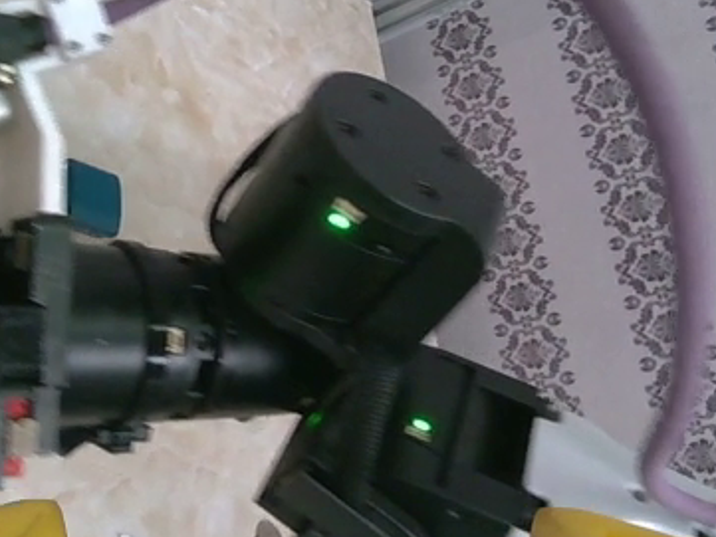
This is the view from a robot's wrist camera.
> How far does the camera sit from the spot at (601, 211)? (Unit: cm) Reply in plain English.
The camera sees the spot at (601, 211) at a depth of 79.8 centimetres.
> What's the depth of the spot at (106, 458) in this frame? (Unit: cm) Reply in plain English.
In this image, the depth of the spot at (106, 458) is roughly 39.4 centimetres.
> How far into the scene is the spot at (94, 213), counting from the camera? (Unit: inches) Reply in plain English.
The camera is separated from the spot at (94, 213) by 16.2 inches.
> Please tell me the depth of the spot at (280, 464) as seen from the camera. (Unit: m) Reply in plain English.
The spot at (280, 464) appears at a camera distance of 0.255 metres.
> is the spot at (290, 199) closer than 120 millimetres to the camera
No
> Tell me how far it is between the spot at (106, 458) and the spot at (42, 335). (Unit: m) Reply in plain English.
As the crow flies, the spot at (106, 458) to the spot at (42, 335) is 0.234 metres.
